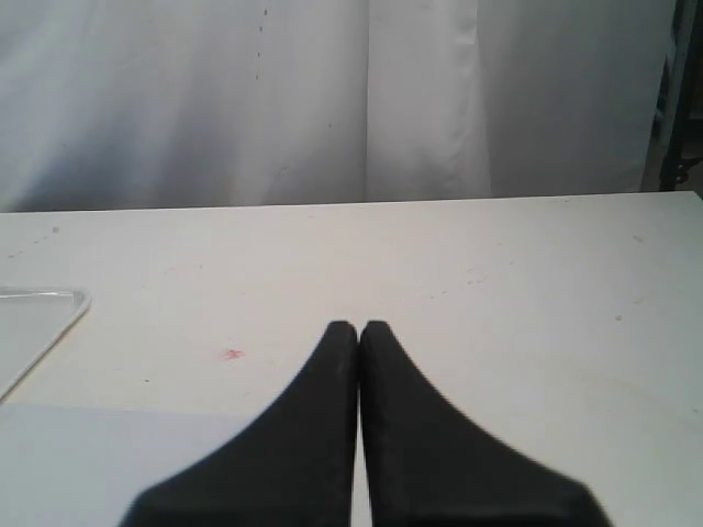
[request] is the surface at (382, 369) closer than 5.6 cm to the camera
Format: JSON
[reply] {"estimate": false}
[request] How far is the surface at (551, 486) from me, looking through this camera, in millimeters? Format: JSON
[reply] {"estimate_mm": 56}
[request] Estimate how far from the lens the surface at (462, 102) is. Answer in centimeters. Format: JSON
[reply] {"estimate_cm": 67.5}
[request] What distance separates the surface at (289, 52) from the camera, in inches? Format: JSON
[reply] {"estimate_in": 26.2}
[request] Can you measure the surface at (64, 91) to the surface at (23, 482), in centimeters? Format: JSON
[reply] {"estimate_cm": 52.0}
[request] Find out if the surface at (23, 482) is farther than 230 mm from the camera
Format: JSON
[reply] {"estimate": true}
